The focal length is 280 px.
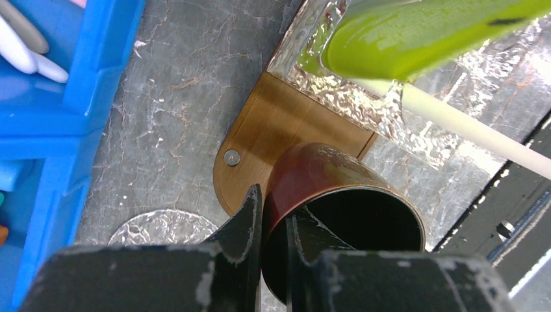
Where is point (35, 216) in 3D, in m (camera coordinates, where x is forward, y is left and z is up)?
(0.174, 0.153, -0.037)

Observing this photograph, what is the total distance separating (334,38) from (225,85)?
0.126m

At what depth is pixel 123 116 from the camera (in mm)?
217

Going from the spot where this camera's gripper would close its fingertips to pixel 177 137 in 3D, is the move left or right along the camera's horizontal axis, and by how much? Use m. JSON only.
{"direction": "left", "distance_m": 0.081}

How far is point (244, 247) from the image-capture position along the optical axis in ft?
0.234

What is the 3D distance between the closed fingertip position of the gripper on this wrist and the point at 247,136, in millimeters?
70

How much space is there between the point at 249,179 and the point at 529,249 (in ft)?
1.042

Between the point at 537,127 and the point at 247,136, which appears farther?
the point at 537,127

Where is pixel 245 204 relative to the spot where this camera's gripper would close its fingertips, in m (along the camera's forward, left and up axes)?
(-0.038, 0.011, 0.000)

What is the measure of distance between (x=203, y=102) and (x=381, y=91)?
14.4cm

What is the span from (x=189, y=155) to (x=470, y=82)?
19.7 centimetres

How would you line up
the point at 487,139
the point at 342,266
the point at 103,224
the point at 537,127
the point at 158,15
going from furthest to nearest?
the point at 537,127, the point at 103,224, the point at 158,15, the point at 487,139, the point at 342,266

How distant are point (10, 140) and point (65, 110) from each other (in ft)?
0.100

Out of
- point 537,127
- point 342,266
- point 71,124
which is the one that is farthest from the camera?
point 537,127

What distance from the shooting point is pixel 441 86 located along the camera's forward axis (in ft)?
0.436

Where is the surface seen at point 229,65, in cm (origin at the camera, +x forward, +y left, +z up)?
(21.5, 3.9, 7.0)

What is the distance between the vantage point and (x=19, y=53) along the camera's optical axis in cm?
17.4

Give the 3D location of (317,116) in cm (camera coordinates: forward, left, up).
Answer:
(20.9, -2.8, 3.0)

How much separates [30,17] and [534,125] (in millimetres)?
419

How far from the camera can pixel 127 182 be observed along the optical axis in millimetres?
233

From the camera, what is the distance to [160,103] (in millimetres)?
218

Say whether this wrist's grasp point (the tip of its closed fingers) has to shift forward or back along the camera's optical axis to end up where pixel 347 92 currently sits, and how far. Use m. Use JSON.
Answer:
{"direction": "back", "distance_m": 0.026}

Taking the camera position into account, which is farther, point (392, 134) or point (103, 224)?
point (103, 224)

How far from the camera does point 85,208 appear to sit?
0.774ft

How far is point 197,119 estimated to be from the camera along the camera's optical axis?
0.225 meters

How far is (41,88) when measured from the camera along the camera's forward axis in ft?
0.585

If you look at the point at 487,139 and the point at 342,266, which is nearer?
the point at 342,266
